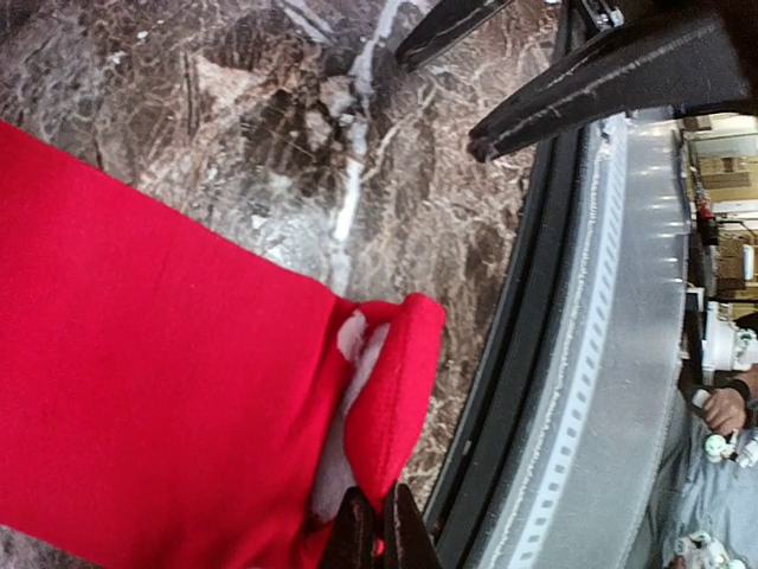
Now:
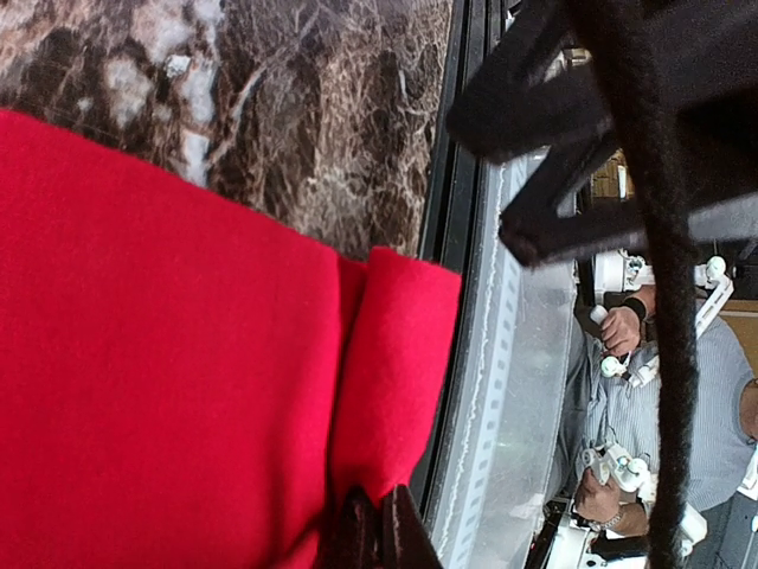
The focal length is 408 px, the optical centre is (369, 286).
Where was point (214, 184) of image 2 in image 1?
[364, 193]
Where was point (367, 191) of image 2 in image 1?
[467, 218]
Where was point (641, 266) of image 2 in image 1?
[751, 339]
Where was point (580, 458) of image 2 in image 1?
[669, 541]
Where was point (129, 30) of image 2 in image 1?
[318, 95]
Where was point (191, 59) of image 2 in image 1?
[353, 117]
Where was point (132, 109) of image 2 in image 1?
[319, 141]
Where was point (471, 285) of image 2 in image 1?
[556, 314]
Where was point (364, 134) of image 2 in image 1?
[466, 178]
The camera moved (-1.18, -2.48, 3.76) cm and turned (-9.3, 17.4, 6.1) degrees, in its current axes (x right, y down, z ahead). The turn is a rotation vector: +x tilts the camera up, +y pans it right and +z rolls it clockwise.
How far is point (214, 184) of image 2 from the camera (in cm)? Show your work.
Same point in image 1: (364, 193)
Lens distortion: too large to triangulate
Depth by eye: about 6.5 cm
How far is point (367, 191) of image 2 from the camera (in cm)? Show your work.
Same point in image 1: (467, 218)
Lens distortion: small
Without the rotation = (467, 218) rotated by (9.3, -17.4, -6.1) degrees = (331, 146)
Parallax in y = 146 - 191 = -45 px
Pixels from centre = 146 - 286 = -140 px
Depth = (focal length * move down - pixels from centre * move ahead) / parallax = (408 * (-2.48) - (-140) * 3.76) / (-45) = (-1011.84 - (-526.4)) / (-45) = -485.44 / (-45) = 10.8 cm
